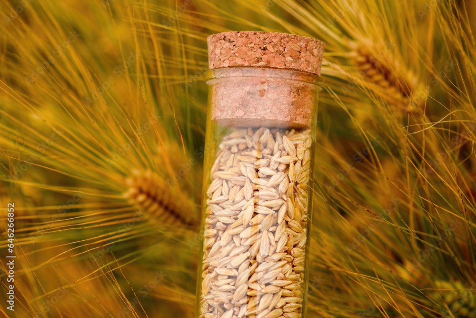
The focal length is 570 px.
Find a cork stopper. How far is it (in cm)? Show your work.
Position in the image: (264, 51)
Edge pixels: (208, 47), (322, 54)
Size in the image = √((322 - 208)² + (54 - 47)²) = 114 px
True size ≈ 3.6 cm
Distance = focal length × true size / size in the image = 570 × 3.6 / 114 = 18.0 cm
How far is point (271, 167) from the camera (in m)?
0.184
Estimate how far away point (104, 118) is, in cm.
22.8
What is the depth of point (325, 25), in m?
0.220
